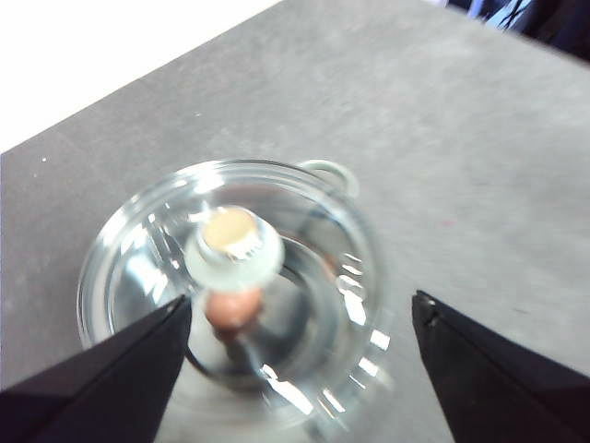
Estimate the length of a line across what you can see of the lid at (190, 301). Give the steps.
True size: about 23.8 cm
Edges: (77, 301), (388, 301)
Apparent size = 388 - 77 = 311 px
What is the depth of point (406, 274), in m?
0.493
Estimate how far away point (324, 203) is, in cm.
39.5
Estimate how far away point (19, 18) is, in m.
0.513
